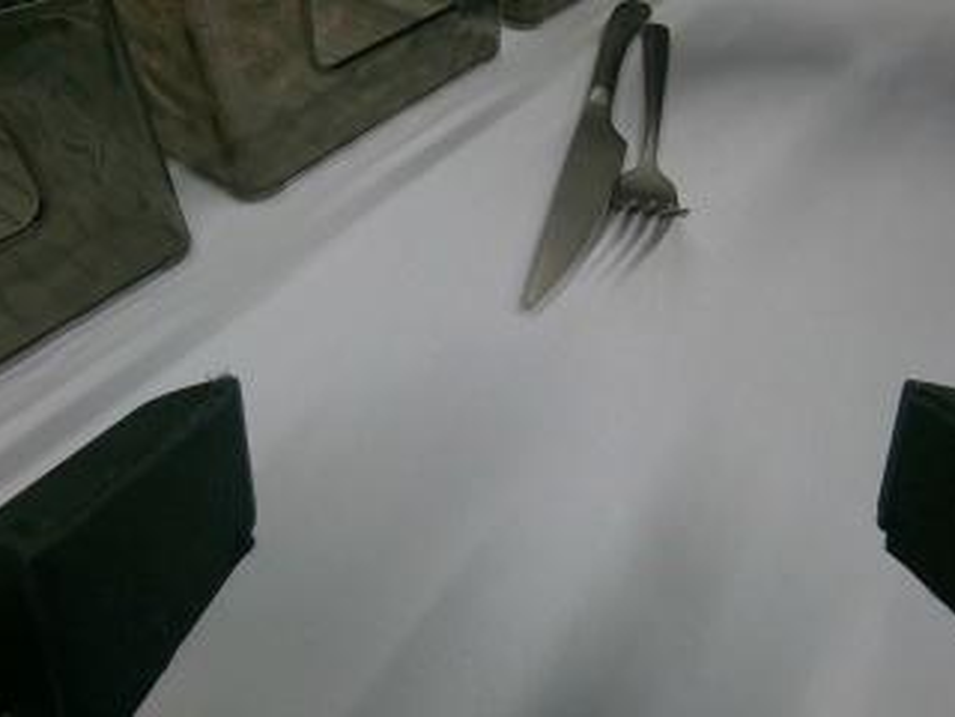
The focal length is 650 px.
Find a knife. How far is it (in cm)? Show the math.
Pixel: (598, 147)
Endpoints: (571, 150), (619, 165)
Apparent size = √((619 − 571)² + (165 − 150)²) = 50 px
True size ≈ 1.9 cm
Distance = focal length × true size ÷ apparent size = 650 × 1.9 ÷ 50 = 24.7 cm
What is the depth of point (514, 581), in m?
0.143
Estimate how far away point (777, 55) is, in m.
0.325
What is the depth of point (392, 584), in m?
0.140
